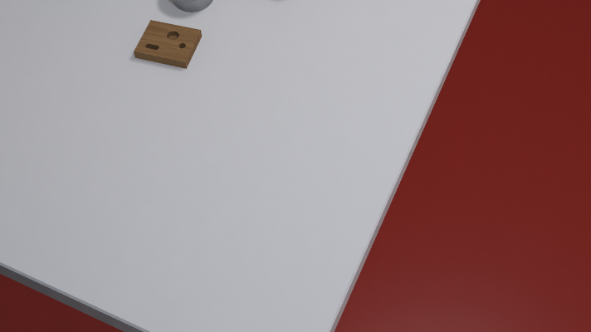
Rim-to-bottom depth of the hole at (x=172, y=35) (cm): 0.7
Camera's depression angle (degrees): 56
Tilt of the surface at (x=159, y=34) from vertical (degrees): 90
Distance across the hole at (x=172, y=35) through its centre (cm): 1.4
